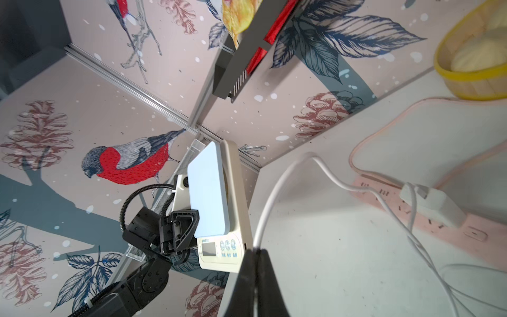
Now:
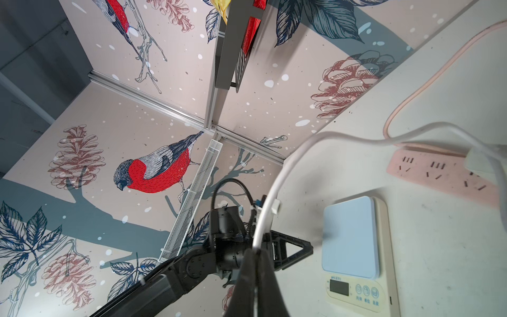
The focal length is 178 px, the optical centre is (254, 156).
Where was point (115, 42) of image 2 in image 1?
[108, 24]
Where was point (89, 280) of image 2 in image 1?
[38, 273]
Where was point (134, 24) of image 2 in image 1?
[134, 13]
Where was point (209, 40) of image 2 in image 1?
[210, 48]
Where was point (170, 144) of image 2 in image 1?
[149, 137]
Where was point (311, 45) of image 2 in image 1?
[300, 75]
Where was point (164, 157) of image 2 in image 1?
[141, 149]
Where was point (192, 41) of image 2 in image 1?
[193, 44]
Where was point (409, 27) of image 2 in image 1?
[375, 81]
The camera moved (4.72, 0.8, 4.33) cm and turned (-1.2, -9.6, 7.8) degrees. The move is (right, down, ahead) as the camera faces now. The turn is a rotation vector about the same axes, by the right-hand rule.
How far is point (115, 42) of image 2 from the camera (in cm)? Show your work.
Match in image 1: (108, 24)
Lens distortion: small, but non-square pixels can throw off triangulation
Estimated depth ≈ 62.0 cm
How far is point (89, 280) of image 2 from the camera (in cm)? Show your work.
Match in image 1: (38, 273)
Lens distortion: small, but non-square pixels can throw off triangulation
Estimated depth ≈ 56.0 cm
